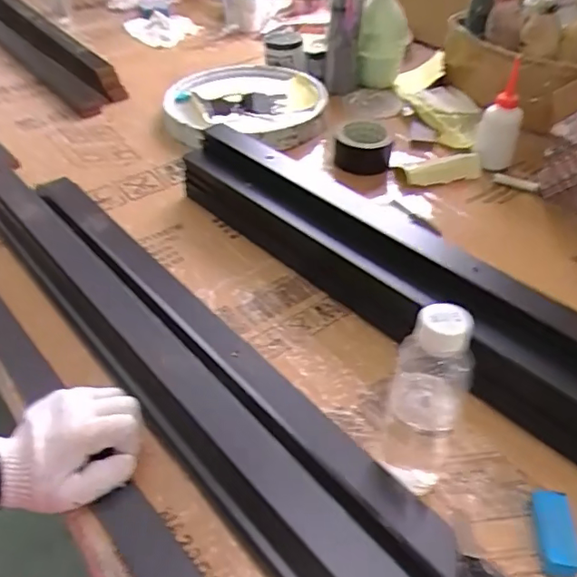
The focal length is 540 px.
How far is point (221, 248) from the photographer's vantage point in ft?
2.245

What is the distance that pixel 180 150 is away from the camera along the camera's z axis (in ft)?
2.637

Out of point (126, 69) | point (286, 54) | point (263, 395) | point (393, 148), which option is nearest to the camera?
point (263, 395)

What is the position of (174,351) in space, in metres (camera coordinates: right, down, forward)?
(-0.105, 0.058, 0.494)

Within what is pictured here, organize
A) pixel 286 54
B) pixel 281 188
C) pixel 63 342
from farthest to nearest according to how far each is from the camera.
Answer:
pixel 286 54 → pixel 281 188 → pixel 63 342

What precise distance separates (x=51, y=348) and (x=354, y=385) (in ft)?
1.025

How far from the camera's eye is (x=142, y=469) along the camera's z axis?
456 millimetres

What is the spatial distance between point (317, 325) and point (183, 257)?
195mm

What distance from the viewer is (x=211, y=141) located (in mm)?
711

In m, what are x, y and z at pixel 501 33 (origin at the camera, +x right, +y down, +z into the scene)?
(0.306, -0.367, 0.770)

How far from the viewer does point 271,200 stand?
2.113ft

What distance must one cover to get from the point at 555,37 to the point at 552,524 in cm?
66.7

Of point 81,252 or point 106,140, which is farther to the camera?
point 106,140

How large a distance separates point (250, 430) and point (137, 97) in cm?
79.8

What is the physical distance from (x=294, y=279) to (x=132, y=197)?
0.907 ft

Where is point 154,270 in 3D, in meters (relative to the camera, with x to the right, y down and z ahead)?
(-0.153, -0.020, 0.613)

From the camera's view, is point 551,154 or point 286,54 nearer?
point 551,154

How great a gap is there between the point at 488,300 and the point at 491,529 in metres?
0.200

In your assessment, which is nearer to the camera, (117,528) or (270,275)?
(117,528)

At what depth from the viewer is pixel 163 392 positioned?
1.537 ft

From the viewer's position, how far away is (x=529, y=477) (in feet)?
1.547

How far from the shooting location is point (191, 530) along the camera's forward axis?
1.414 feet

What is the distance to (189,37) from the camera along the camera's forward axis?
1.038 metres
